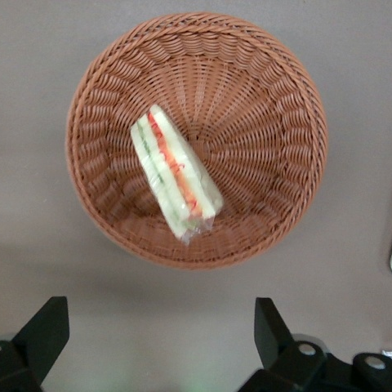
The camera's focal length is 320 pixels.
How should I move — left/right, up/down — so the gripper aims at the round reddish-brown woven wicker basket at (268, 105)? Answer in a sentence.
Lining the jaws up with the round reddish-brown woven wicker basket at (268, 105) requires a translation of 4.3 inches right and 5.0 inches up.
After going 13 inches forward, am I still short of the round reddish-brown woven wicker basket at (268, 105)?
no
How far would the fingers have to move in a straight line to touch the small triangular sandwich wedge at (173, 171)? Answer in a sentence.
From the fingertips, the distance to the small triangular sandwich wedge at (173, 171) comes to 7.2 inches.
